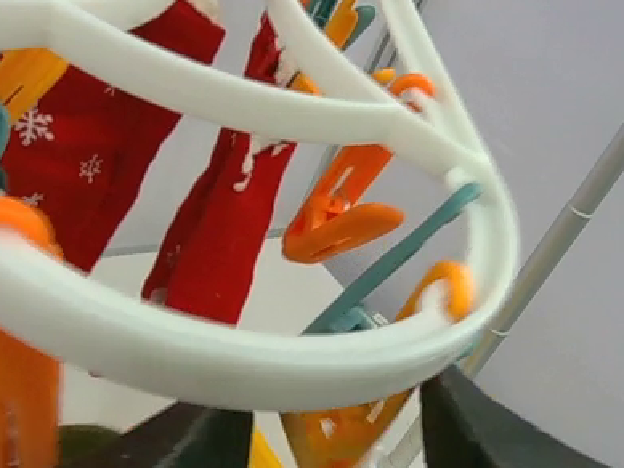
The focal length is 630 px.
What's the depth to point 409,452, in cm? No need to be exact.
65 cm
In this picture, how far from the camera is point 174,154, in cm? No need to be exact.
83 cm
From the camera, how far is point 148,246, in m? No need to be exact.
0.89 m
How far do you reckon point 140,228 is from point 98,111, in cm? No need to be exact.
56 cm
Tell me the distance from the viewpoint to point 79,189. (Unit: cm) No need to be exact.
35 cm
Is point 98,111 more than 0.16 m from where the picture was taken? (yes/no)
yes
